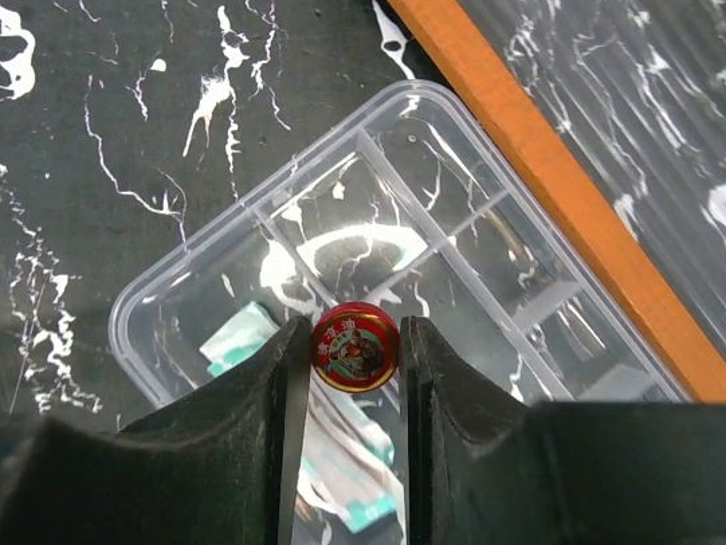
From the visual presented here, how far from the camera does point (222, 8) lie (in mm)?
220

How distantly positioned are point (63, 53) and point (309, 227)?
0.404ft

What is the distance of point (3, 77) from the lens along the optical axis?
21.8 cm

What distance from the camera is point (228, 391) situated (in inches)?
3.53

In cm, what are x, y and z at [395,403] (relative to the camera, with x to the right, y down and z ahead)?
(1.3, 5.4, 21.8)

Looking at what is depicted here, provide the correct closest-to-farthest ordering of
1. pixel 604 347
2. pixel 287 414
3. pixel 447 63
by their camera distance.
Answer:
pixel 287 414
pixel 447 63
pixel 604 347

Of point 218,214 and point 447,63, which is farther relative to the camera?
point 218,214

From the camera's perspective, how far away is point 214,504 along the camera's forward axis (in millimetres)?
55

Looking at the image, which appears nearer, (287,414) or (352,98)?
(287,414)

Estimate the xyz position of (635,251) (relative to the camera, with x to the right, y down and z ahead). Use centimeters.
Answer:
(10.5, -0.8, 19.9)

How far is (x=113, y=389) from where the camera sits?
8.51 inches

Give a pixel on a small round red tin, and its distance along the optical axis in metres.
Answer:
(353,352), 0.147 metres

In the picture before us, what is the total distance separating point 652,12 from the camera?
0.22 m

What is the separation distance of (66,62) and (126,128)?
37 mm

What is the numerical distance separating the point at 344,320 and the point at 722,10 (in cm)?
21.9

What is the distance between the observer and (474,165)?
8.62 inches

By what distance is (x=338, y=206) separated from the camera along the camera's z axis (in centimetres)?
21.9

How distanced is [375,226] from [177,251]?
0.266 ft
